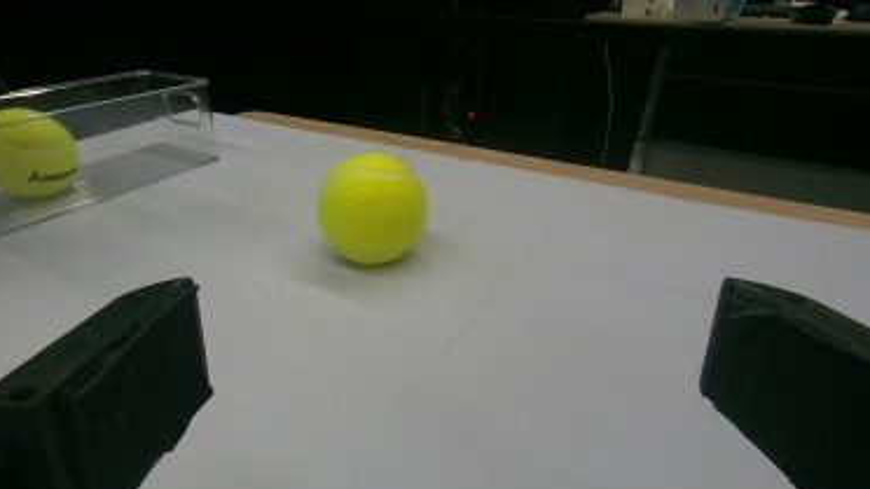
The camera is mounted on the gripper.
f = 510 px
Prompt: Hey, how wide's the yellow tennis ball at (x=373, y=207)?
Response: around 6 centimeters

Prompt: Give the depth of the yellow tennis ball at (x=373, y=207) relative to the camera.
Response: around 28 centimeters

